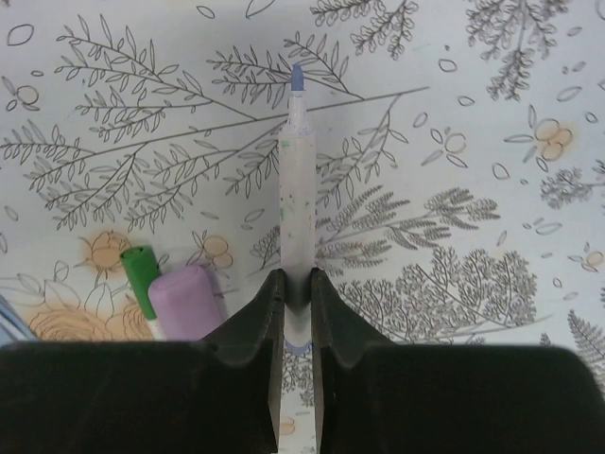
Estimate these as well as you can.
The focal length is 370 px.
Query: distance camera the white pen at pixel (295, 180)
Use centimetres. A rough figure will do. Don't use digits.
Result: Thirteen centimetres
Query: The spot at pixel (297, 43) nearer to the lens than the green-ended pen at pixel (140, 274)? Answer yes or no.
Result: Yes
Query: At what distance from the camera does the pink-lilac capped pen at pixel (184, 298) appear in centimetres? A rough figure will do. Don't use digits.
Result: Fifteen centimetres
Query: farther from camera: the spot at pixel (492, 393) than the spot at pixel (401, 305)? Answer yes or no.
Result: No
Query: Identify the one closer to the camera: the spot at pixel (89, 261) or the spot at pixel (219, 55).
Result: The spot at pixel (219, 55)
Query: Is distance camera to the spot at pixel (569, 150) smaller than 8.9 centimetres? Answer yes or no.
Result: No
